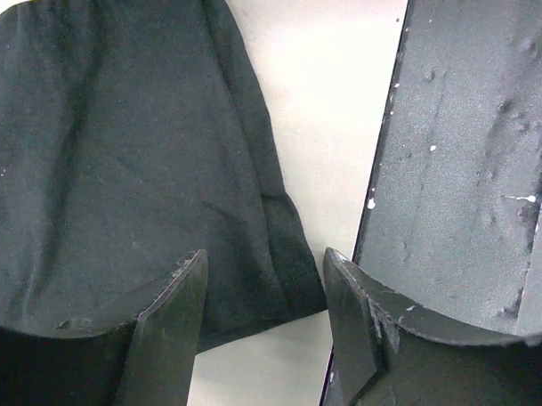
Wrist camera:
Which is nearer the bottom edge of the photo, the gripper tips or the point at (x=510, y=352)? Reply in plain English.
The point at (x=510, y=352) is nearer the bottom of the photo than the gripper tips.
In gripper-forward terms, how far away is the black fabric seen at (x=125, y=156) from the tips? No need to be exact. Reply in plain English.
To be level with the black fabric seen at (x=125, y=156), the gripper must still advance 0.06 metres.
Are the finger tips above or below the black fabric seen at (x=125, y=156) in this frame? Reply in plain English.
In the frame, the finger tips are below the black fabric seen at (x=125, y=156).
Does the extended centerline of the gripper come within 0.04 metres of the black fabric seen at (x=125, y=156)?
No.
